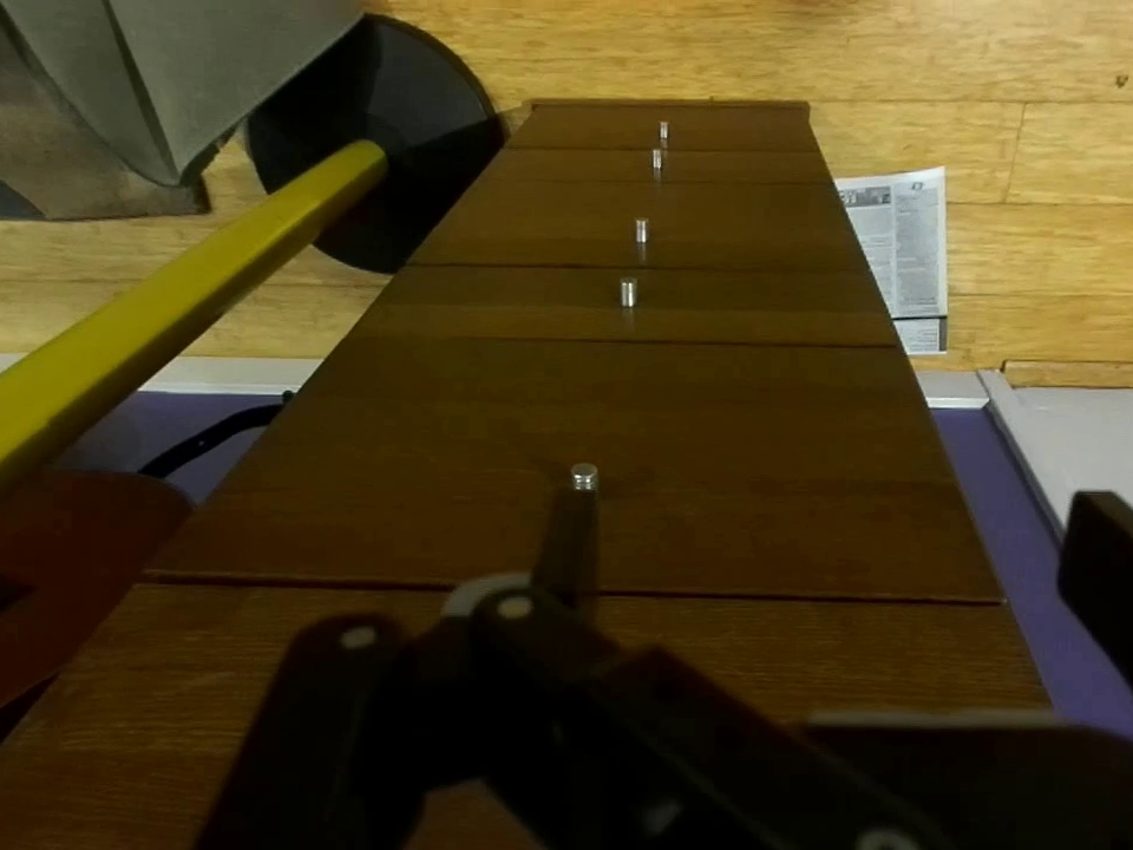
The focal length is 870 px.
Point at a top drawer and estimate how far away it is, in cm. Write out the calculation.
Pixel: (607, 128)
Edges: (523, 124), (810, 127)
Apparent span = √((810 - 523)² + (127 - 124)²) = 287 px
True span ≈ 34.7 cm
Distance = focal length · true span / apparent span = 870 · 34.7 / 287 = 105.2 cm
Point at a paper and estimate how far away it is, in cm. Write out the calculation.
Pixel: (896, 202)
Edges: (890, 175), (910, 353)
Apparent span = √((910 - 890)² + (353 - 175)²) = 179 px
True span ≈ 27.5 cm
Distance = focal length · true span / apparent span = 870 · 27.5 / 179 = 133.7 cm
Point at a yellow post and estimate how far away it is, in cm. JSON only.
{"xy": [14, 423], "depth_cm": 55.7}
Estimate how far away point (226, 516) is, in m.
0.39
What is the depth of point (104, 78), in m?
1.01
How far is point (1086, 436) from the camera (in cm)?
123.9
